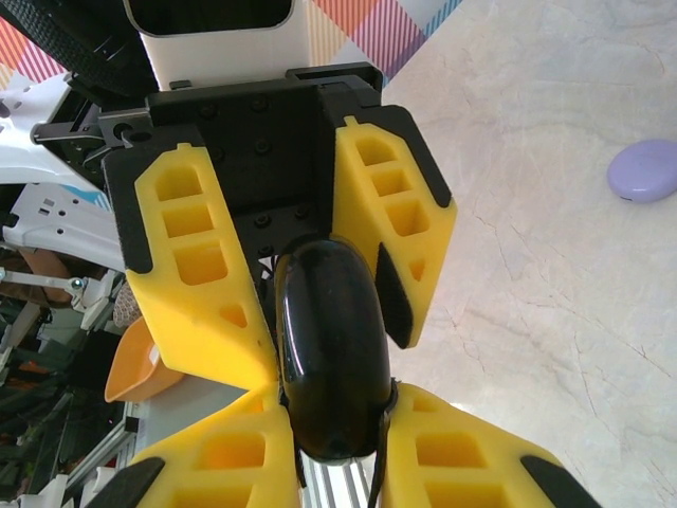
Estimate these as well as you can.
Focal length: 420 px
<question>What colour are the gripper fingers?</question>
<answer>Yellow and black</answer>
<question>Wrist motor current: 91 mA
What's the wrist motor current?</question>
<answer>91 mA</answer>
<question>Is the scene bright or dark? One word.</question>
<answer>Bright</answer>
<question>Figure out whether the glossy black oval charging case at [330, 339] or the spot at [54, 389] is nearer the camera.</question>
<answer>The glossy black oval charging case at [330, 339]</answer>
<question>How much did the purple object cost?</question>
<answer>The photo can't tell me its price.</answer>
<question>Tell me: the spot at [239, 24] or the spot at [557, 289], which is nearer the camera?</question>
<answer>The spot at [239, 24]</answer>
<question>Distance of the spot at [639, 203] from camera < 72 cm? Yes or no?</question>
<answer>Yes</answer>
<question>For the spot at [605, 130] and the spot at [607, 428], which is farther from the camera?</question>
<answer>The spot at [605, 130]</answer>
